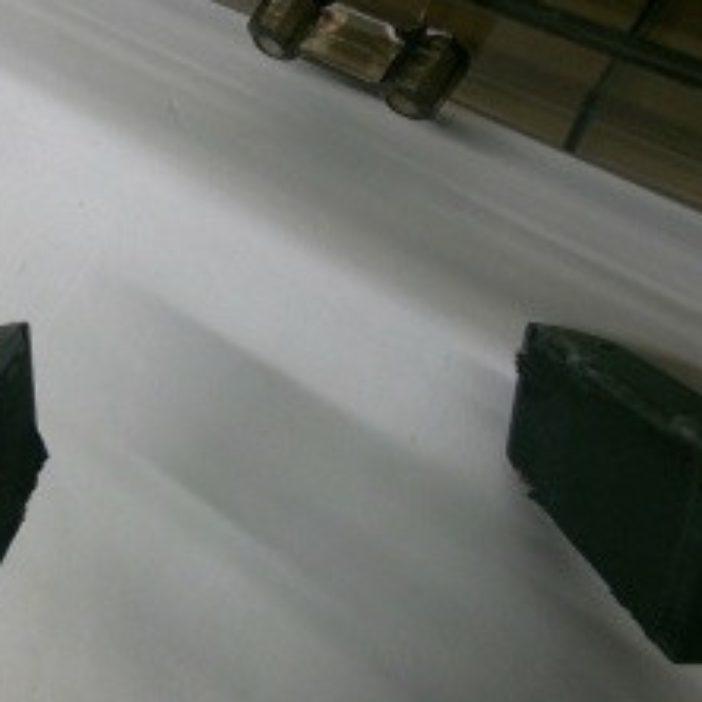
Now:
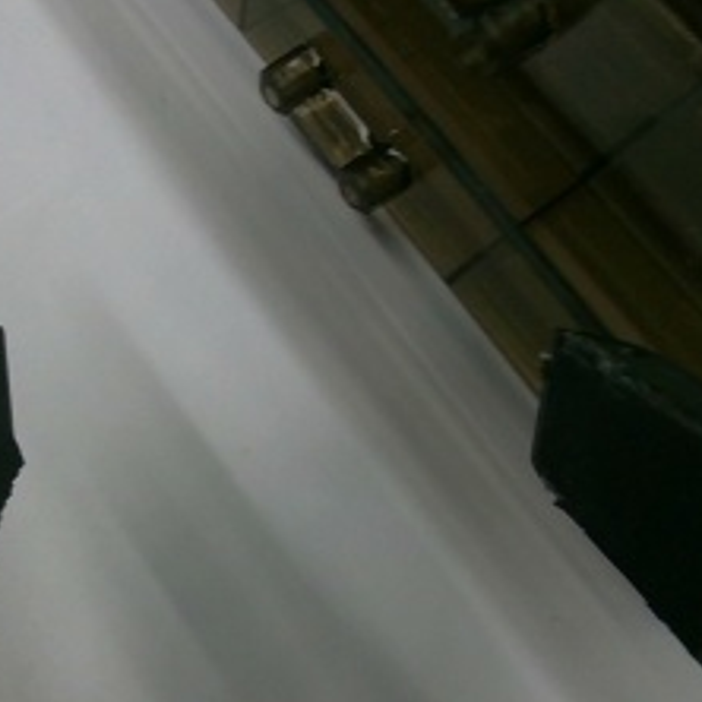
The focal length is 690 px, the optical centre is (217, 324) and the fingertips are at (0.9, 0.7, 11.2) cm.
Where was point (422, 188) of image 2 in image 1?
[485, 58]
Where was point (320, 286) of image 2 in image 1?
[418, 221]
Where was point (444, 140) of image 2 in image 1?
out of view
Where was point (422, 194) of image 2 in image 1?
[487, 63]
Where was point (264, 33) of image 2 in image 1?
out of view
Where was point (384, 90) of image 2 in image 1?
out of view
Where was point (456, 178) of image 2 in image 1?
[520, 21]
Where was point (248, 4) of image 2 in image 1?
out of view
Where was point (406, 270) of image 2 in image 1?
[510, 159]
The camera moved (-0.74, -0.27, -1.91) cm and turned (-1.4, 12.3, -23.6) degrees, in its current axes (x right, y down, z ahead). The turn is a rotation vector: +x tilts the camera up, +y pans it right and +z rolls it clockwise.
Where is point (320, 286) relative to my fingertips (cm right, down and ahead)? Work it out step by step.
Match in image 1: (418, 221)
Lens distortion: small
Corrected for the turn = (418, 221) rotated by (1.4, -12.3, 23.6) degrees = (295, 265)
Disparity in x = 295 - 320 = -25 px
Pixels from centre = 295 - 217 = 78 px
Depth = (focal length * move right - pixels from centre * move ahead) / disparity = (690 * (-0.74) - 78 * (-1.91)) / (-25) = (-510.6 - (-148.98)) / (-25) = -361.62 / (-25) = 14.5 cm
Right of the camera = (x - centre x) * depth / focal length = (320 - 217) * 14.5 / 690 = 2.2 cm
Down from the camera = (y - centre y) * depth / focal length = (286 - 324) * 14.5 / 690 = -0.8 cm
Offset = (right, down, depth) - fingertips = (2.2, -0.8, 14.5) - (0.9, 0.7, 11.2) = (1.3, -1.5, 3.3) cm
Is that point where the fingertips would close? no
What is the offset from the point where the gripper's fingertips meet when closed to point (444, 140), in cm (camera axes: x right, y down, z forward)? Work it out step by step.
Match in image 1: out of view, so can't triangulate
Depth by eye ≈ 11.9 cm
Right of the camera = (x - centre x) * depth / focal length = (444 - 217) * 11.9 / 690 = 3.9 cm
Down from the camera = (y - centre y) * depth / focal length = (140 - 324) * 11.9 / 690 = -3.2 cm
Offset = (right, down, depth) - fingertips = (3.9, -3.2, 11.9) - (0.9, 0.7, 11.2) = (3.0, -3.9, 0.7) cm
Is that point where the fingertips would close? no
